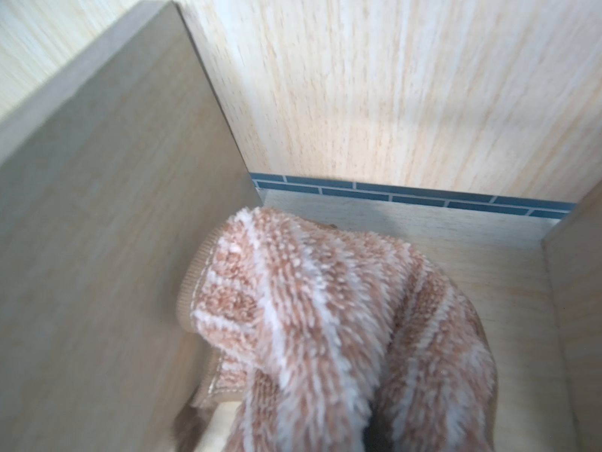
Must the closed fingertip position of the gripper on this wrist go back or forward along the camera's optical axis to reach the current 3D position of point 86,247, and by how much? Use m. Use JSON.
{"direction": "back", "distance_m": 0.023}

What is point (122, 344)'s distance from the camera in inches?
3.12

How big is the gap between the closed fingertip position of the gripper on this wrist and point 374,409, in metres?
0.034

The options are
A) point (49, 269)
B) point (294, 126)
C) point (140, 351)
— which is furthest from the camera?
point (294, 126)

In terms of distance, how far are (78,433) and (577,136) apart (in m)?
0.180

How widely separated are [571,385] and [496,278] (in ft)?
0.167

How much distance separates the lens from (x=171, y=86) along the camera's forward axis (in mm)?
90

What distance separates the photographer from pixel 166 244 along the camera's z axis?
93 millimetres

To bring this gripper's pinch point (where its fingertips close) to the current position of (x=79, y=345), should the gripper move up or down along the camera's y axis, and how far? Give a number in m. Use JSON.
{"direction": "up", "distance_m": 0.024}

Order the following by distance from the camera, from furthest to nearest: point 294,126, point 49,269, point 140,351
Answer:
point 294,126 > point 140,351 > point 49,269

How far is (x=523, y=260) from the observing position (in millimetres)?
131

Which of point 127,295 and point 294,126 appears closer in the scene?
point 127,295

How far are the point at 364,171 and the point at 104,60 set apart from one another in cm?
10.2

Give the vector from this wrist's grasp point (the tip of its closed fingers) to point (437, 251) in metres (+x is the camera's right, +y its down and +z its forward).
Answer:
(0.068, -0.038, 0.051)

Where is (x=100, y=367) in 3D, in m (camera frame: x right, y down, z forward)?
(-0.054, 0.036, 0.074)

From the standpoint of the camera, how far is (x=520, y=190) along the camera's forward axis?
11.4 centimetres

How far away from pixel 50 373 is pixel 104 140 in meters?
0.054

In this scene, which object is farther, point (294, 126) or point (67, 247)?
point (294, 126)

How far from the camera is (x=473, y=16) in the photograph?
68 mm

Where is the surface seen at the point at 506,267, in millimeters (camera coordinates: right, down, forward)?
(116, 22, 131)

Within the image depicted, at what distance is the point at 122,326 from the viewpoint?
7.9cm

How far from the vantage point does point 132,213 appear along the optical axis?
0.081m

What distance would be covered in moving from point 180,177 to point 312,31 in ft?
0.214

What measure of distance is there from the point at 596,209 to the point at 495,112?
64 mm

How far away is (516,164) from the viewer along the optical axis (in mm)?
103

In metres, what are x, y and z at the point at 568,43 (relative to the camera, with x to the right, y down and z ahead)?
(0.078, -0.050, 0.067)

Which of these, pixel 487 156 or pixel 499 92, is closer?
pixel 499 92
